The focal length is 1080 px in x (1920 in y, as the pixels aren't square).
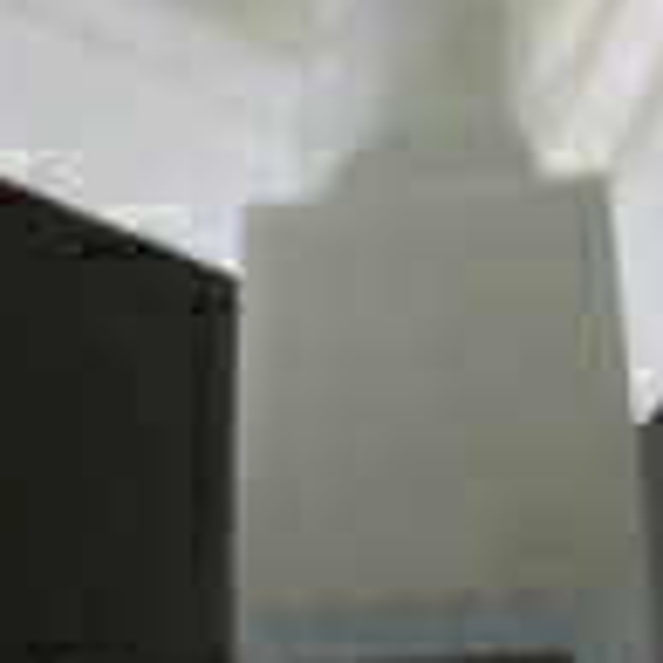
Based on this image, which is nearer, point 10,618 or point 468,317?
point 468,317

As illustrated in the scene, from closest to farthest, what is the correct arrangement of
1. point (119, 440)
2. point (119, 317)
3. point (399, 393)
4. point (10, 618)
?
point (399, 393) → point (119, 317) → point (119, 440) → point (10, 618)

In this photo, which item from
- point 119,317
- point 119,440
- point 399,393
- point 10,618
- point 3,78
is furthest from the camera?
point 10,618

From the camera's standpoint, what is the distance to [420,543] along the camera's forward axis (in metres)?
0.074

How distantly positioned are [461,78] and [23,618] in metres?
0.220

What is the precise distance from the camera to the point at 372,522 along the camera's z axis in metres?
0.074

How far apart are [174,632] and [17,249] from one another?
0.306 feet

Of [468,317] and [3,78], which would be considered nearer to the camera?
[468,317]

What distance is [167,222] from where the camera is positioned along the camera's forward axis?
140 millimetres

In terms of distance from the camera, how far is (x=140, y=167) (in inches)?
5.33

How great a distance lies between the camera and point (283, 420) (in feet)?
0.250

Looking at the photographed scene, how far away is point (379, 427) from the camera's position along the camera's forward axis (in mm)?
76

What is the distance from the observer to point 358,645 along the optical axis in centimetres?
7.3

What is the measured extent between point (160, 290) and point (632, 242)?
9.6cm

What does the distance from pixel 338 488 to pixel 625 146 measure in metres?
0.066

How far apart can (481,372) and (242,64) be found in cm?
5.7

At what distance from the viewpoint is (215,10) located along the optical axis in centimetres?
12.3

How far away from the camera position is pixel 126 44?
125 millimetres

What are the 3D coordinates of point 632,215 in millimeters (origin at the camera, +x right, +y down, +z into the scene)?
(38, -8, 133)

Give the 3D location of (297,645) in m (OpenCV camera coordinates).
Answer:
(-0.002, 0.012, 0.073)

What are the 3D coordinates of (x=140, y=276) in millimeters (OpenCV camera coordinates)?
(-35, -6, 201)

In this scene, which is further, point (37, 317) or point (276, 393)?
point (37, 317)

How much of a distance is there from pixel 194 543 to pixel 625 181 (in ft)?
0.469
